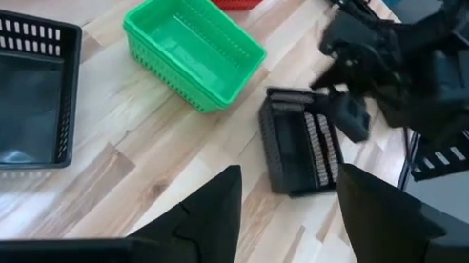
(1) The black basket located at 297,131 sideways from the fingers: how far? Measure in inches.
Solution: 2 inches right.
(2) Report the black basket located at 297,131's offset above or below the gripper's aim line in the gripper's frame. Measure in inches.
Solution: 4 inches down.
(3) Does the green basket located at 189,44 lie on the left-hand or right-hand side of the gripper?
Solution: Left.
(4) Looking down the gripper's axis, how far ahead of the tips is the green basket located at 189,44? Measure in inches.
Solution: 14 inches.
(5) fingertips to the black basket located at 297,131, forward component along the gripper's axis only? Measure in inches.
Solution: 14 inches.
